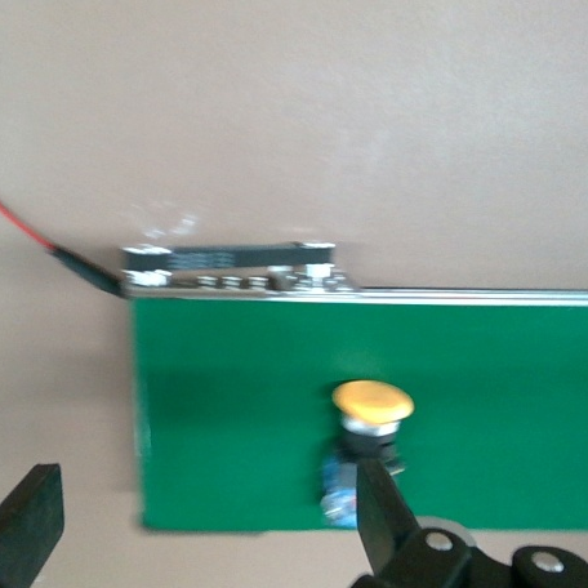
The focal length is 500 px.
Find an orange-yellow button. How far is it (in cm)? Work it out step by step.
Location: (373, 401)
Edges: (334, 402), (413, 402)
Span in pixels = 413 - 334 = 79 px
True span ≈ 4.5 cm
Depth = focal length * true span / span in pixels = 500 * 4.5 / 79 = 28.5 cm
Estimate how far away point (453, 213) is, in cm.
33.9
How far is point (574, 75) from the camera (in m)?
0.32
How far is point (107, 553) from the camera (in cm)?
39.5
